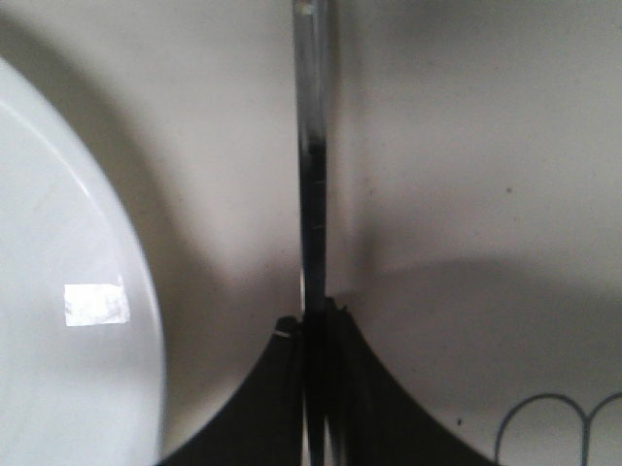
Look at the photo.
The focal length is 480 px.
1. What is the distance between the camera and point (27, 259), in centimetres?
Somewhere near 12 cm.
2. What is the distance between the camera and point (30, 348), in centimetres?
Somewhere near 13 cm.
3. What is the distance between the camera and point (592, 330), in centimetres?
Somewhere near 13 cm.
4. What is the distance between the camera and point (607, 60), in centimetres?
Somewhere near 12 cm.
5. What is the distance between the camera and point (111, 427), in centimetres?
Somewhere near 13 cm.
6. What is the distance between the camera and point (268, 266), in centimetres?
Somewhere near 13 cm.
